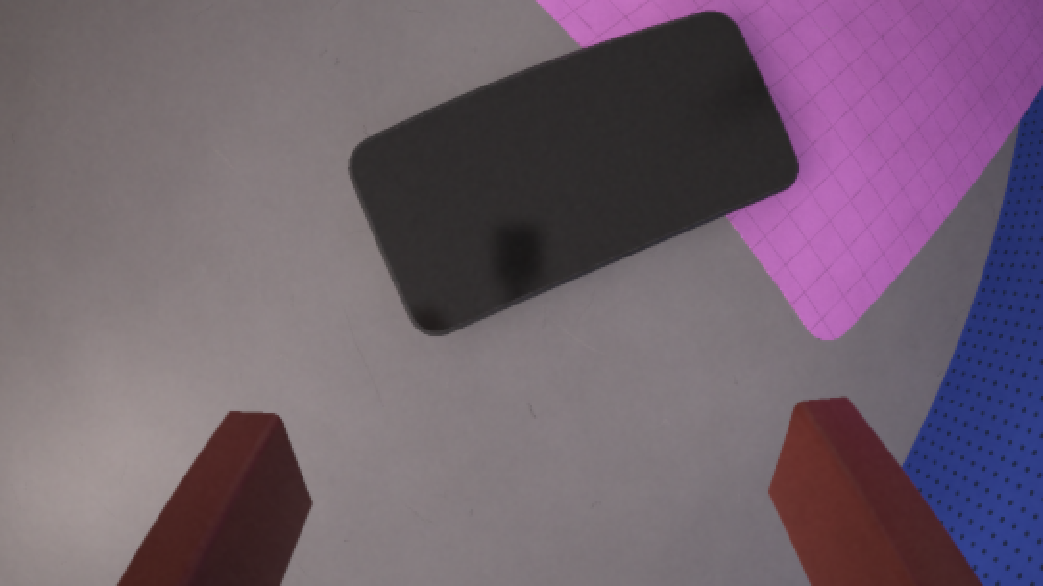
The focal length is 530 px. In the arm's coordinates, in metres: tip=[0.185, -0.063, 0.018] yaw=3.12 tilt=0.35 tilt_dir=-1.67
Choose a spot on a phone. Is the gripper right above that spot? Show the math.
Phone: at (569, 168)
Where the gripper would land: (528, 356)
Offset right in the image ~ 0.015 m
Offset up in the image ~ 0.065 m
Image right, in the arm's axes = (cos(yaw), sin(yaw)) = (cos(3.12), sin(3.12)) = (-1.000, 0.022)
Image up, in the arm's axes = (-sin(yaw), cos(yaw)) = (-0.022, -1.000)
Move = offset right * image right + offset up * image up = 0.015 * (-1.000, 0.022) + 0.065 * (-0.022, -1.000) = (-0.016, -0.065) m
Goal = tip + move = (0.185, -0.063) + (-0.016, -0.065) = (0.169, -0.128) m
Distance to move = sqrt((-0.016)**2 + (-0.065)**2) = 0.067 m
Lined up (within 0.02 m)? 0.067 >= 0.02, so no
